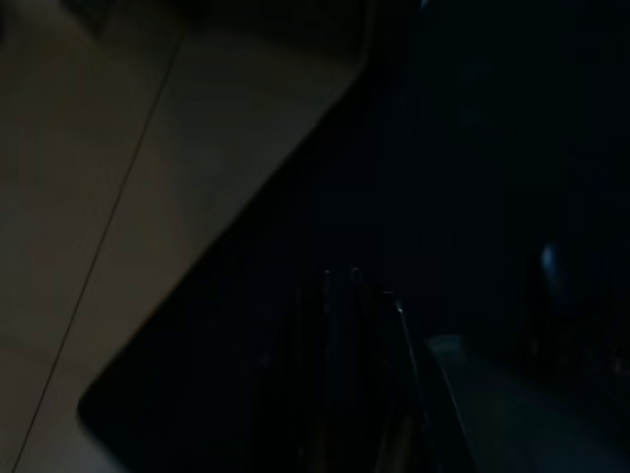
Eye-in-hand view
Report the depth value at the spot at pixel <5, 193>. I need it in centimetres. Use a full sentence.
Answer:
The spot at pixel <5, 193> is at a depth of 79.4 cm.
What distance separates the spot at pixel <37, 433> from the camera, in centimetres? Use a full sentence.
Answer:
From where the picture was taken, the spot at pixel <37, 433> is about 73.4 cm away.
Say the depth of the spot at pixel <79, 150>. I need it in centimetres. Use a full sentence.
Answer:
Relative to the camera, the spot at pixel <79, 150> sits at a depth of 78.3 cm.
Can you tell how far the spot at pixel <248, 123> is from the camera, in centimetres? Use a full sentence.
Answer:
From the look of it, the spot at pixel <248, 123> is 77.0 cm from the camera.
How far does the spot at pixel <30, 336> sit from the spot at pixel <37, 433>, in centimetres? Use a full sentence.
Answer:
The vector from the spot at pixel <37, 433> to the spot at pixel <30, 336> has a length of 18.1 cm.
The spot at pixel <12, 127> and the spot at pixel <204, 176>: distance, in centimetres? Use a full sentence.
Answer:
The distance of the spot at pixel <12, 127> from the spot at pixel <204, 176> is about 42.2 cm.
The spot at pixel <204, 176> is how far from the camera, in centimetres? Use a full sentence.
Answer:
The spot at pixel <204, 176> appears at a camera distance of 76.5 cm.
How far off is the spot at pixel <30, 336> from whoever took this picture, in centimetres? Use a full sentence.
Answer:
The range from the camera to the spot at pixel <30, 336> is 76.3 cm.
